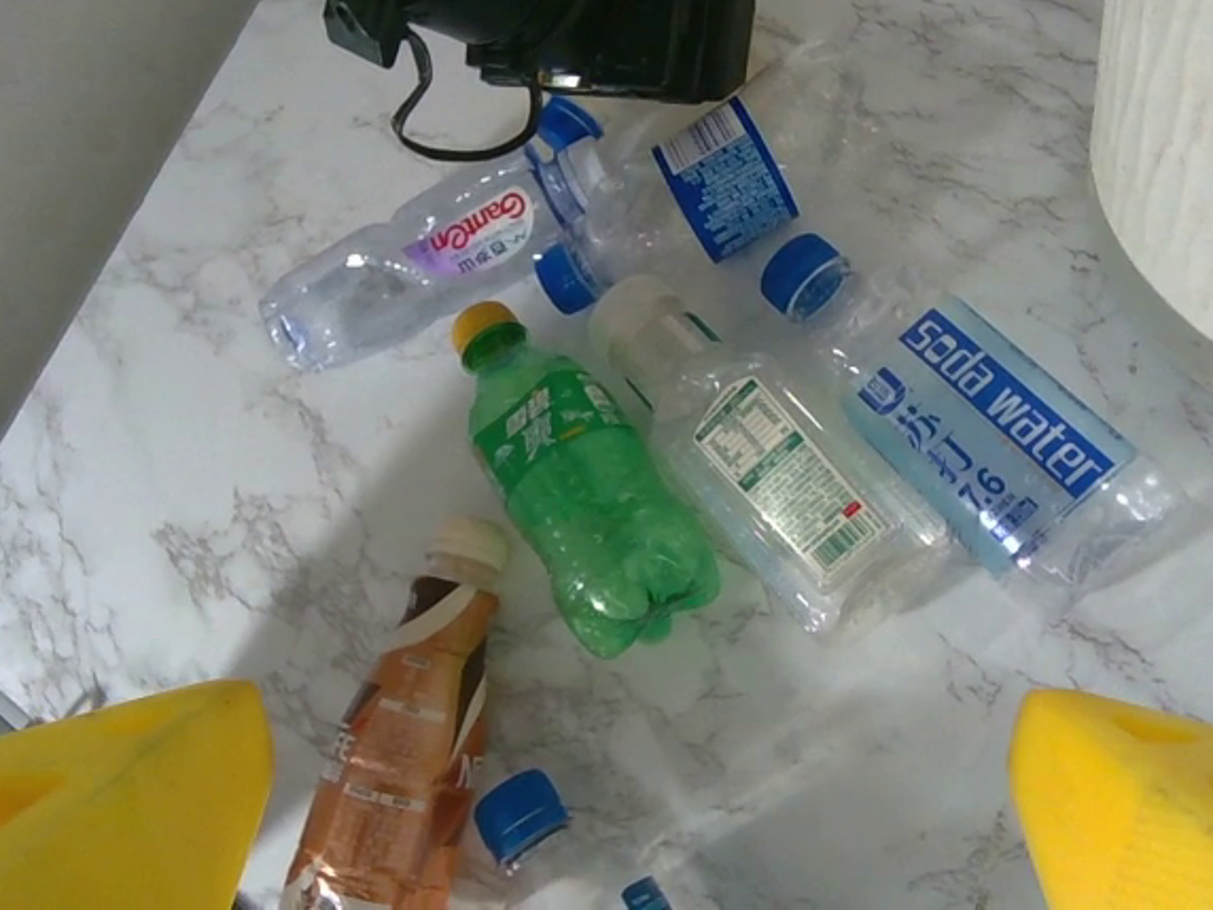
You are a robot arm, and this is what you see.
<question>If the photo were cut along a vertical line running between the brown-labelled bottle at [395, 730] and the green bottle at [586, 510], which piece would hold the green bottle at [586, 510], the left or right one?</question>
<answer>right</answer>
<question>If paint floods the photo upward from the bottom, does the brown-labelled bottle at [395, 730] stay clear of it longer than the green bottle at [586, 510]?</question>
<answer>no</answer>
<question>Which would survive longer if the image were gradually cropped from the right: the brown-labelled bottle at [395, 730] or the green bottle at [586, 510]?</question>
<answer>the brown-labelled bottle</answer>
<question>If objects in the photo were listed from top to bottom, which of the green bottle at [586, 510] or the brown-labelled bottle at [395, 730] would come earlier?</question>
<answer>the green bottle</answer>
